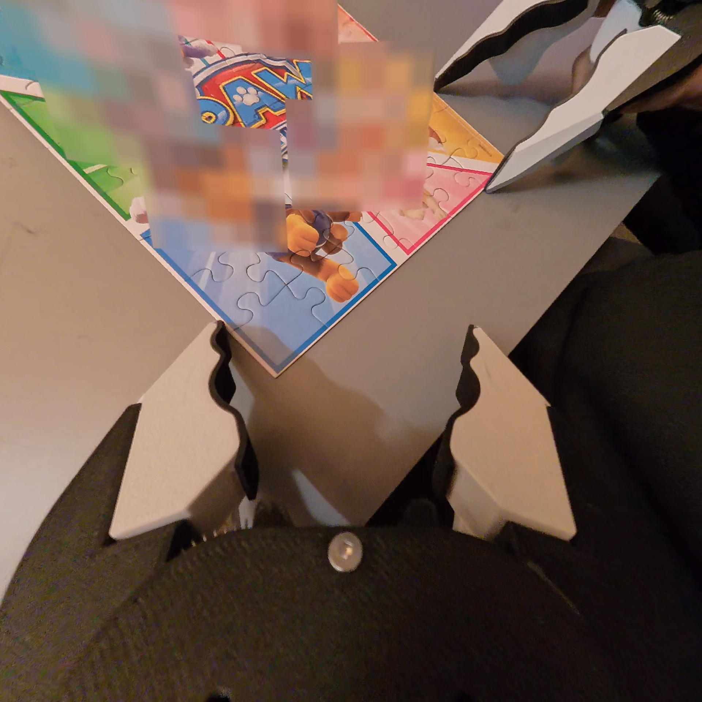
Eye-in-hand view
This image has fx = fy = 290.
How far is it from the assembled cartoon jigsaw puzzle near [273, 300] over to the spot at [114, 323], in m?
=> 0.073 meters
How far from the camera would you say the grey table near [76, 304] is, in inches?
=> 5.3 inches
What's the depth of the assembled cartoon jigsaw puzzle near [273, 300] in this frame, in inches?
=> 6.1 inches
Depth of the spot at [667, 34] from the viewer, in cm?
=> 15.2 centimeters
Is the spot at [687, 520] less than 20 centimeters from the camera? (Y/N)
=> Y
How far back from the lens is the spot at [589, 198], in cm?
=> 22.8 centimeters
